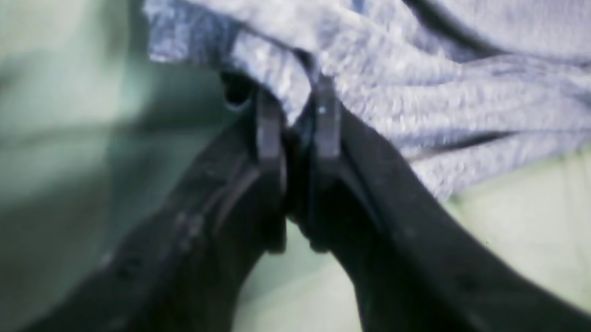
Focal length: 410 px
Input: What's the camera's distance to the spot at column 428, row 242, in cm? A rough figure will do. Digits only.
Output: 7
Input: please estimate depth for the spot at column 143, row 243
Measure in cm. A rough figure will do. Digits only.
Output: 7
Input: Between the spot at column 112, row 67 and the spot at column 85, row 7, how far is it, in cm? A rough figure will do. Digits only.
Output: 2
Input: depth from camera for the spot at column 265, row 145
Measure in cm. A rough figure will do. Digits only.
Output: 9
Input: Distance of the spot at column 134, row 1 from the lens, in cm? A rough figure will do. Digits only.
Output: 14
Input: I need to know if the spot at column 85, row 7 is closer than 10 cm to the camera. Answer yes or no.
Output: No.
